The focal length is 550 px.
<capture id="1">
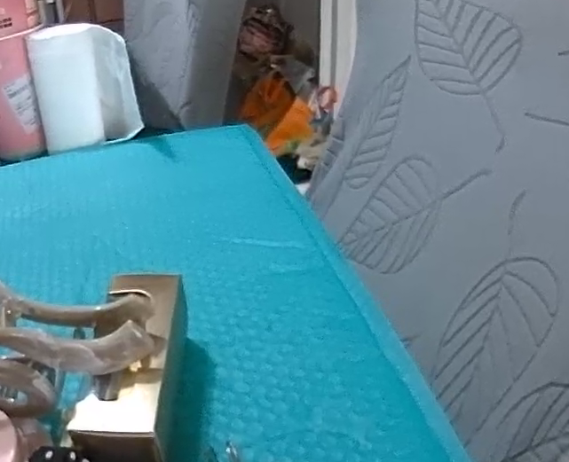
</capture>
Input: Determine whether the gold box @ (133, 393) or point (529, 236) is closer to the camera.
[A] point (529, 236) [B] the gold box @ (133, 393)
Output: B
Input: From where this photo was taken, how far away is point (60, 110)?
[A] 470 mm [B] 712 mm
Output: A
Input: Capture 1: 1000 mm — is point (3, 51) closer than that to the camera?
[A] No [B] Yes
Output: B
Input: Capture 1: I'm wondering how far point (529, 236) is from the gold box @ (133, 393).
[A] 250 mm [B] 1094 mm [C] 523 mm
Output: A
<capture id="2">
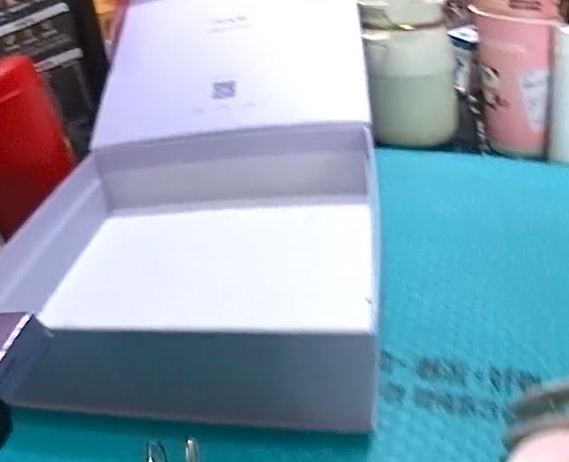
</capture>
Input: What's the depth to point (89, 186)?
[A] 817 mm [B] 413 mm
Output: B
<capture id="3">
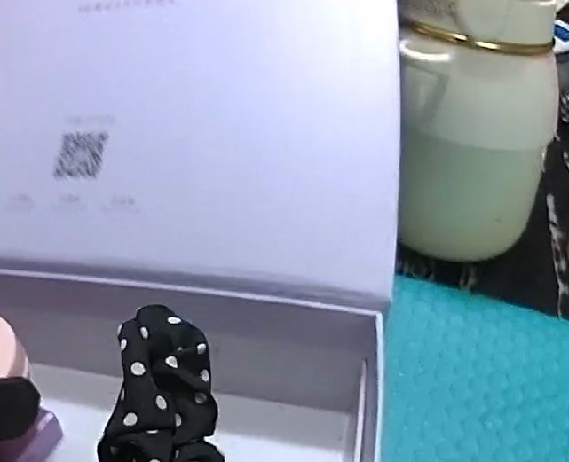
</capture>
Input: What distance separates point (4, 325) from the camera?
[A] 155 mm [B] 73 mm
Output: A
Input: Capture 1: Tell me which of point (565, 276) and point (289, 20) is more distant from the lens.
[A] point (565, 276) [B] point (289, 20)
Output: B
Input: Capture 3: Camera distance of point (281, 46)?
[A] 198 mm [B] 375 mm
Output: A
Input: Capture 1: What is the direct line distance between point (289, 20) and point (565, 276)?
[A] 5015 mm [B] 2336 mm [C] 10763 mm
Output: B
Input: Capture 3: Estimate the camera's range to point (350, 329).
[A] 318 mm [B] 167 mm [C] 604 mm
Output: B
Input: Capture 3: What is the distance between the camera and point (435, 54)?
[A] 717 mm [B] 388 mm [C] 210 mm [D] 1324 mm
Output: C
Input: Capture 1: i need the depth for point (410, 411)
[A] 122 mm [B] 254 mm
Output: B
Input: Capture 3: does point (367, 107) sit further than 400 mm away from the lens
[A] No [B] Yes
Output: A
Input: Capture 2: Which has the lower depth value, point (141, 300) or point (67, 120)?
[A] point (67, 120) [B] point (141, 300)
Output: B
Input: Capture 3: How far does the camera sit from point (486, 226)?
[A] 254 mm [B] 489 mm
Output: A
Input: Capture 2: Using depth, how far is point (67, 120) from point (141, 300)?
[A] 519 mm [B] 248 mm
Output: B
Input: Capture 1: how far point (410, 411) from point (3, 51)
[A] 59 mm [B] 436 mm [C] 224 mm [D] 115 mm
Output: B
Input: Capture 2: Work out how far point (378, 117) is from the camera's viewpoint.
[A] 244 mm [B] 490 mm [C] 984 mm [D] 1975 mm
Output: B
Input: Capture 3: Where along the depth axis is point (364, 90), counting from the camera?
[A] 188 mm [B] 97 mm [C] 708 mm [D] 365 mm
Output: A
